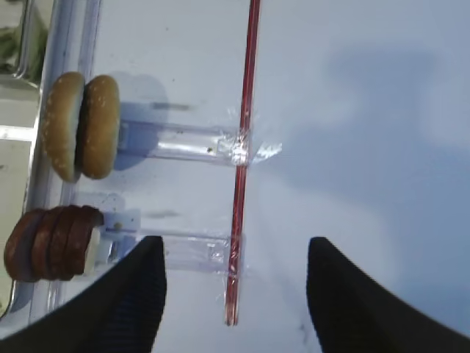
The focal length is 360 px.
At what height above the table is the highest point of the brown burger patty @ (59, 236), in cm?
6.2
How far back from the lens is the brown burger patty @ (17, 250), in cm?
27.1
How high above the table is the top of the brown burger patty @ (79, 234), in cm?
5.9
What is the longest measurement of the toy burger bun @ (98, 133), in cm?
8.5
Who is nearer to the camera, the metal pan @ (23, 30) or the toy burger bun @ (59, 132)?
toy burger bun
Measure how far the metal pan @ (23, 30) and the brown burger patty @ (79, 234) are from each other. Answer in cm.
19.1
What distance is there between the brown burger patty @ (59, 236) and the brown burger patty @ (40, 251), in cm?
1.7
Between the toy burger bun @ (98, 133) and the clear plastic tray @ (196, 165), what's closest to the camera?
toy burger bun
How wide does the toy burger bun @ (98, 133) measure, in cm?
2.9
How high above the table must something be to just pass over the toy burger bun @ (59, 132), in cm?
9.5
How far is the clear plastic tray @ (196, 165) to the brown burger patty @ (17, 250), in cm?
16.4
